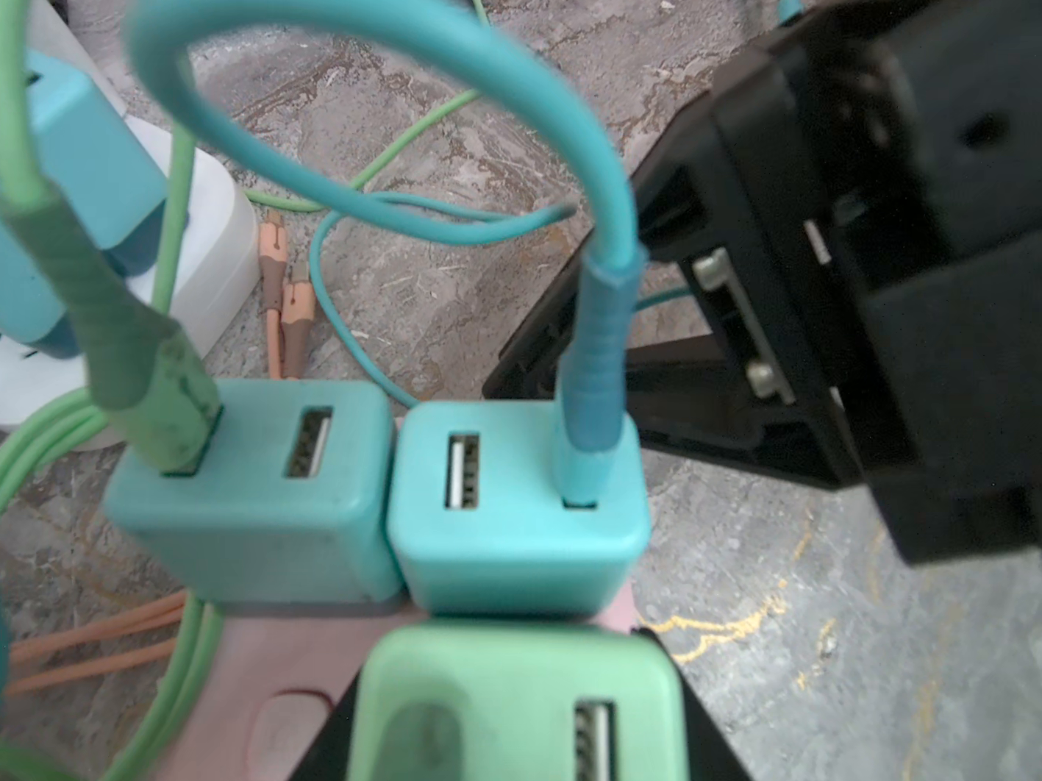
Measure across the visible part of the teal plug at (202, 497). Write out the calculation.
Real size ≈ 4.0 cm
Endpoints: (104, 497), (385, 497)
Apparent size = 385 − 104 = 281 px
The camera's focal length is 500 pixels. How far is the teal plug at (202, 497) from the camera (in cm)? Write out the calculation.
Depth = focal length × real size / apparent size = 500 × 4.0 / 281 = 7.1 cm
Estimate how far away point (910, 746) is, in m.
0.14
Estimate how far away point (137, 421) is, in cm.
6.4
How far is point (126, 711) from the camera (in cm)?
13.2
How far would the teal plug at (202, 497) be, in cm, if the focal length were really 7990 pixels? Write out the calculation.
Depth = focal length × real size / apparent size = 7990 × 4.0 / 281 = 113.7 cm
